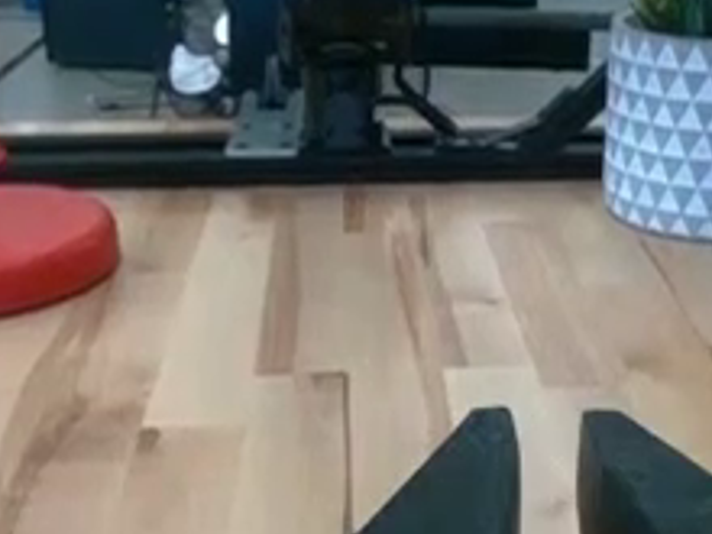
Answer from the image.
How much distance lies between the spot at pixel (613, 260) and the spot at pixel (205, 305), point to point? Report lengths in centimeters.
18.0 cm.
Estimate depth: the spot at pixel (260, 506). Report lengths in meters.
0.321 m.
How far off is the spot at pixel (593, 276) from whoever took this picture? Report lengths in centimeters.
44.7 cm.
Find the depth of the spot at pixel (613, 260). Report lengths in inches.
18.3 in.
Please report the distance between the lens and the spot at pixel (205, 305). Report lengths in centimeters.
43.2 cm.
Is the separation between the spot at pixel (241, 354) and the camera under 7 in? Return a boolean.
False
